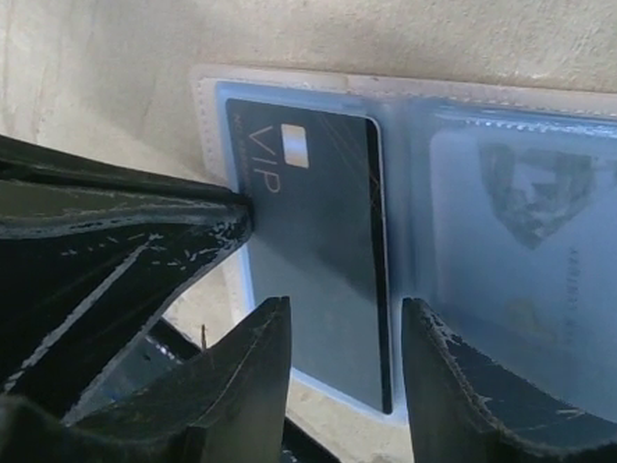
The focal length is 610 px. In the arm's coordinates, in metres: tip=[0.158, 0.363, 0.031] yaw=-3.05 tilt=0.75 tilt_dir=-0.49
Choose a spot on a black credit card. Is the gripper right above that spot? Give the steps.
Black credit card: at (304, 151)
Where the gripper would land: (375, 292)
Error right in the image ≈ -0.023 m
Error up in the image ≈ 0.033 m
Image right, in the arm's axes = (cos(yaw), sin(yaw)) = (cos(-3.05), sin(-3.05)) = (-0.996, -0.091)
Image up, in the arm's axes = (-sin(yaw), cos(yaw)) = (0.091, -0.996)
Move = error right * image right + error up * image up = -0.023 * (-0.996, -0.091) + 0.033 * (0.091, -0.996) = (0.026, -0.031) m
Goal = tip + move = (0.158, 0.363) + (0.026, -0.031) = (0.184, 0.332) m
Distance to move = sqrt(0.026^2 + (-0.031)^2) = 0.040 m
Lined up (within 0.02 m)? 0.040 >= 0.02, so no
